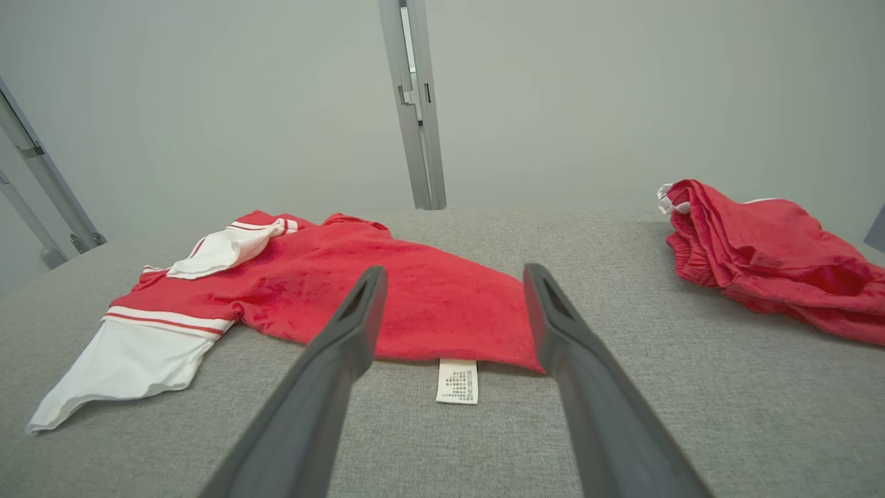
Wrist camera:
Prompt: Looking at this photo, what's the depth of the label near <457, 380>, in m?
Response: 0.220 m.

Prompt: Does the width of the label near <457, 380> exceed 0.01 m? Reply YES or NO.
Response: YES.

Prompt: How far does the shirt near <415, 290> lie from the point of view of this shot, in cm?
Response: 26.3 cm.

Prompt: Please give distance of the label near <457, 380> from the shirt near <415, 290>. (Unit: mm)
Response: 74 mm.

